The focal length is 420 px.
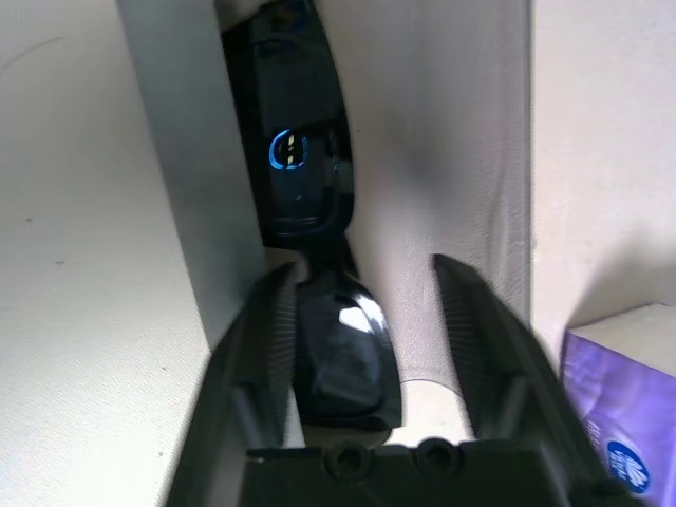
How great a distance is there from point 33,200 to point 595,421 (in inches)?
10.97

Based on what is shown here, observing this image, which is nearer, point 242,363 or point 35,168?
point 242,363

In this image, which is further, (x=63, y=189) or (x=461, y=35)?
(x=461, y=35)

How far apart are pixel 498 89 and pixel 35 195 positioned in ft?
0.556

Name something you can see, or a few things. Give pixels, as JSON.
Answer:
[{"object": "black sunglasses", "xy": [300, 160]}]

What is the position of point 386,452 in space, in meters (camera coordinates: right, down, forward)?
(0.008, 0.031, 0.064)

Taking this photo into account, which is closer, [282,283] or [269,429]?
[269,429]

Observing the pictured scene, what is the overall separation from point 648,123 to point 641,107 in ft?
0.036

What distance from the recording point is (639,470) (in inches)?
8.20

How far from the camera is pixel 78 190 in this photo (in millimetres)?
121

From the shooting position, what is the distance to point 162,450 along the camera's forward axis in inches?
6.09

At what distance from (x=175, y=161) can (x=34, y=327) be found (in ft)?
0.220

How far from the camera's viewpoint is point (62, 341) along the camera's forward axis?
0.130 meters

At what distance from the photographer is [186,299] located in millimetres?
143

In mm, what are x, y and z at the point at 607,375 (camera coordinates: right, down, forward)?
(147, 66, 220)

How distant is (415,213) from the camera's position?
0.171m

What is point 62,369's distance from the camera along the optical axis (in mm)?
133

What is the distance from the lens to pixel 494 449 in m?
0.063
